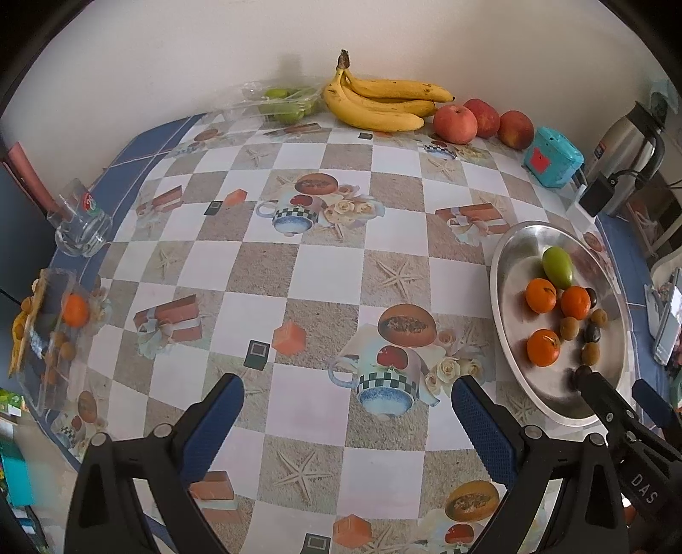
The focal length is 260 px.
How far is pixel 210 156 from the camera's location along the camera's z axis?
1.091ft

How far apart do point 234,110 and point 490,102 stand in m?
0.49

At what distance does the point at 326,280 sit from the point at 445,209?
0.17 metres

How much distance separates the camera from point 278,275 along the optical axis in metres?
0.25

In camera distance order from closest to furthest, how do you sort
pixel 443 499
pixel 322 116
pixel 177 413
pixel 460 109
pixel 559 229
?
1. pixel 443 499
2. pixel 177 413
3. pixel 559 229
4. pixel 460 109
5. pixel 322 116

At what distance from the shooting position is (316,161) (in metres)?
0.32

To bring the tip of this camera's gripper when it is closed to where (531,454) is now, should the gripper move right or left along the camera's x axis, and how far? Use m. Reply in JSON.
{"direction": "right", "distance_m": 0.055}

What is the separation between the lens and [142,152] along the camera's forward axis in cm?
38.5

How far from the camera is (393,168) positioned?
0.31 meters

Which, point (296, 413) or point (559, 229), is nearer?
point (296, 413)

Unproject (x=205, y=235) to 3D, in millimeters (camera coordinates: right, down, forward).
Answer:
(-167, -76, 273)

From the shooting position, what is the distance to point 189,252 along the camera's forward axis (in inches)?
10.40

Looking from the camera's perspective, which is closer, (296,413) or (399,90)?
(296,413)

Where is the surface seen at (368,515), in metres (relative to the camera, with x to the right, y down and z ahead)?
(0.018, 0.173, 0.158)

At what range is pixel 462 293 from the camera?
0.24 meters

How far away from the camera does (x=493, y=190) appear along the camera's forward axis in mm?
302

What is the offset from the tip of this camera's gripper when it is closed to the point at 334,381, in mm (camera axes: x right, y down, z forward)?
(-9, 32, 78)

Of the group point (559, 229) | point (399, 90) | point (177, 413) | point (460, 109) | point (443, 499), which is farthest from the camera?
point (399, 90)

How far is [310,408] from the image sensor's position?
0.654 feet

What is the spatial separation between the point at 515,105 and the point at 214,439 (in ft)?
2.17

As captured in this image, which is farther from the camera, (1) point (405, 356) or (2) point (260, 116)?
(2) point (260, 116)

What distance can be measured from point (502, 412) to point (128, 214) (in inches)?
19.77

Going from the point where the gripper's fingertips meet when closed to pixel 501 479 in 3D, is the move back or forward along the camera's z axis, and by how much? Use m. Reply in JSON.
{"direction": "back", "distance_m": 0.071}

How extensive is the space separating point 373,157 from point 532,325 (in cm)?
29.0

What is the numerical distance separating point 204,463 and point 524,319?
0.29 meters

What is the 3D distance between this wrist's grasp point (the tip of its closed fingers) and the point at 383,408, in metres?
0.09

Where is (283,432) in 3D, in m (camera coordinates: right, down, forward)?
(-0.051, 0.109, 0.191)
